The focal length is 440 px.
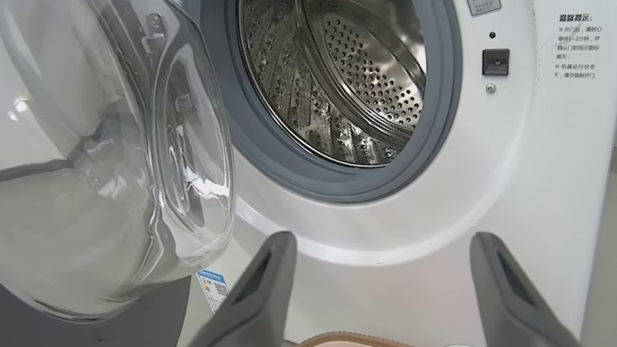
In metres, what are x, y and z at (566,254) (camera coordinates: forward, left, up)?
(0.370, -0.232, -0.074)

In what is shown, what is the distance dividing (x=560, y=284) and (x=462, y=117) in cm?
18.3

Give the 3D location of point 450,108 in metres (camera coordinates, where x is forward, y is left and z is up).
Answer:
(0.394, -0.131, 0.060)

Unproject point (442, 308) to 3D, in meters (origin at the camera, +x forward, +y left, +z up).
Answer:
(0.485, -0.152, -0.155)

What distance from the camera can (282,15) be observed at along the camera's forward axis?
0.738 meters

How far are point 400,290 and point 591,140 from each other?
27.6 centimetres

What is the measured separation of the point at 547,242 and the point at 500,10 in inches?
8.21

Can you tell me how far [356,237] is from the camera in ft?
1.759

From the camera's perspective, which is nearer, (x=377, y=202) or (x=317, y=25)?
(x=377, y=202)

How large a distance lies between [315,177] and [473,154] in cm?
21.2

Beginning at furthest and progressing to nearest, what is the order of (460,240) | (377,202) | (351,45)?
(351,45)
(377,202)
(460,240)

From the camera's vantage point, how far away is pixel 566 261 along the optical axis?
0.373 metres

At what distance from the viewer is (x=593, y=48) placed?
291 mm

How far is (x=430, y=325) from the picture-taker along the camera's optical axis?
0.507 m

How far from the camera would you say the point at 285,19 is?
0.748 meters

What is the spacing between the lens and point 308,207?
562mm

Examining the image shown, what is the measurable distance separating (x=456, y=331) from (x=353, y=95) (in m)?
0.455

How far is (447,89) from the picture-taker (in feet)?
1.261

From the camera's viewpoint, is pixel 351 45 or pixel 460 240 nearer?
pixel 460 240

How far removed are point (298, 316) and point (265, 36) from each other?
434 mm

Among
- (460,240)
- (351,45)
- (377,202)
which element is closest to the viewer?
(460,240)

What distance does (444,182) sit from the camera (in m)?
0.435
